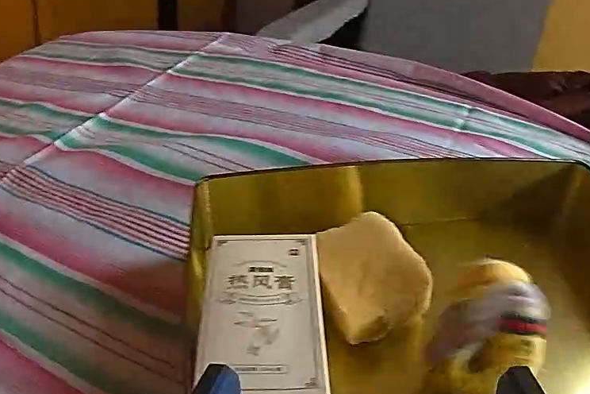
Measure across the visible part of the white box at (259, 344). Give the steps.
Physical size ≈ 5.1 cm
Edges: (196, 350), (324, 339)
Apparent size = sqrt((324 - 196)^2 + (350 - 339)^2) = 128 px
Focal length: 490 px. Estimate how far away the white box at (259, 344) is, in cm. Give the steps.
Depth = focal length * physical size / apparent size = 490 * 5.1 / 128 = 19.5 cm
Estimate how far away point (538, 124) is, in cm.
49.8
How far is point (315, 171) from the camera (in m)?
0.291
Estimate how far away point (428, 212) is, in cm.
33.4
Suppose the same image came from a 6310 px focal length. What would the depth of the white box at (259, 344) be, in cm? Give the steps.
Depth = focal length * physical size / apparent size = 6310 * 5.1 / 128 = 251.4 cm
